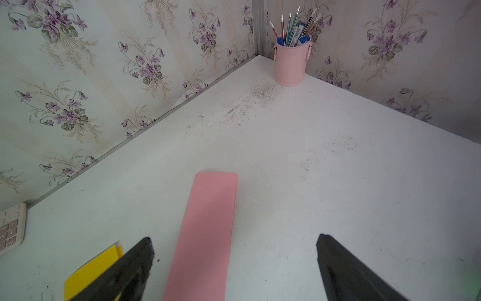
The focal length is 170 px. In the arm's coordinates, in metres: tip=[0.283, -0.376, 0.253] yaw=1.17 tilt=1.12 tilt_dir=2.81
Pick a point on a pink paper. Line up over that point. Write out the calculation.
Pink paper: pixel (198, 275)
Where the gripper would land: (259, 271)
Error right in the picture ≈ -0.109 m
Error up in the picture ≈ -0.004 m
Picture right, in the arm's axes = (cos(yaw), sin(yaw)) = (cos(1.17), sin(1.17)) = (0.390, 0.921)
Picture up, in the arm's axes = (-sin(yaw), cos(yaw)) = (-0.921, 0.390)
Move = error right × picture right + error up × picture up = -0.109 × (0.390, 0.921) + (-0.004) × (-0.921, 0.390) = (-0.039, -0.102) m
Target = tip + move = (0.283, -0.376) + (-0.039, -0.102) = (0.244, -0.478) m
Distance to move = √((-0.039)² + (-0.102)²) = 0.109 m
Lined up to begin with (within 0.02 m)? 0.109 ≥ 0.02, so no
